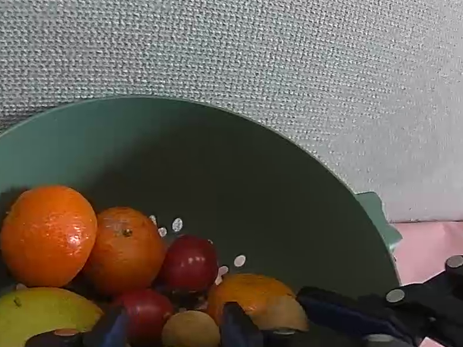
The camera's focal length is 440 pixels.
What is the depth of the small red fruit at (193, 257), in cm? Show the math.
Physical size ≈ 3.0 cm
Opposite edges: (182, 290), (200, 237)
Size in pixels = √((200 - 182)² + (290 - 237)²) = 56 px
Distance = focal length · physical size / size in pixels = 440 · 3.0 / 56 = 23.6 cm
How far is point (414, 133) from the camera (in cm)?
27.4
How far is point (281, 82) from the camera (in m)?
0.22
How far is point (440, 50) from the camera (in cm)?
23.9
